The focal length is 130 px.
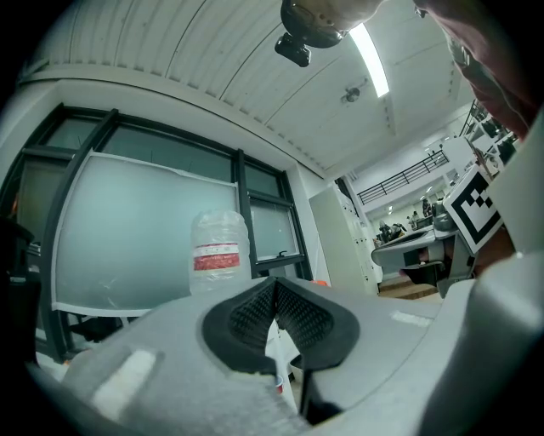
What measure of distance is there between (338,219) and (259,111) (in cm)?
179.5

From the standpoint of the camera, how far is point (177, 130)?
1.130 metres

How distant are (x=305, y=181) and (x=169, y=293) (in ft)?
7.421

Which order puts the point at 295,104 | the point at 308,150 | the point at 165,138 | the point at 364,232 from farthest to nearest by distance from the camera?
the point at 308,150
the point at 364,232
the point at 295,104
the point at 165,138

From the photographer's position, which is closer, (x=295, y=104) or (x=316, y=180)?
(x=295, y=104)

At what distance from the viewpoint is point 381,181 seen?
636.2cm

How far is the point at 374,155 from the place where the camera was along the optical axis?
219.2 centimetres

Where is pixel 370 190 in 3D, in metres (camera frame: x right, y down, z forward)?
(6.136, -1.623, 6.912)

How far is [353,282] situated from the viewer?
49.21 inches

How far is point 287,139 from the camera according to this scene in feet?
6.603

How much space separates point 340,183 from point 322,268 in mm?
6220

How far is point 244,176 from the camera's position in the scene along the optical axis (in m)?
1.530

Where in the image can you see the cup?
(278, 383)

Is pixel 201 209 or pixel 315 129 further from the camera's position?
pixel 315 129

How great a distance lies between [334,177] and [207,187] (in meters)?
2.815

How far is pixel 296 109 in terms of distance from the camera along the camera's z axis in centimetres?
150.9

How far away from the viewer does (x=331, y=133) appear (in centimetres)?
197.0

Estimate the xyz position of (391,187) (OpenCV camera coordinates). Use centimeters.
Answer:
(702.9, -167.7, 593.5)
